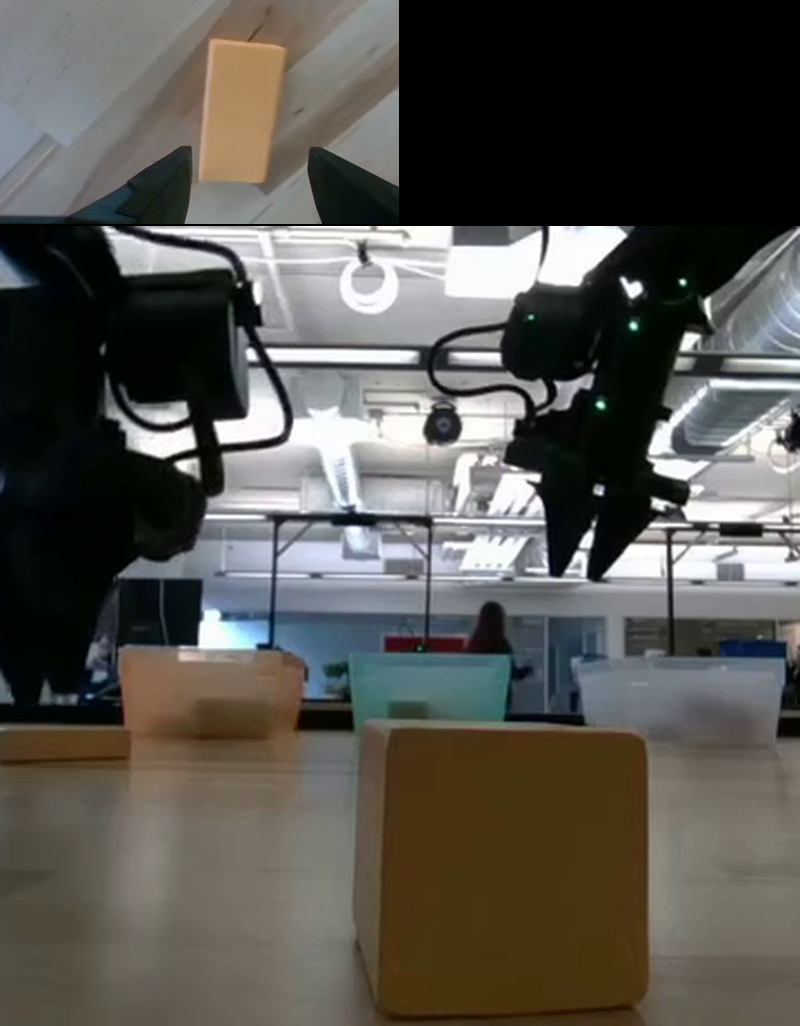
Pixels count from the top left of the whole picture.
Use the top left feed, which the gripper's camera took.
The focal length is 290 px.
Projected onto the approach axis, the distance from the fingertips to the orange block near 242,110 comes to 15 mm.
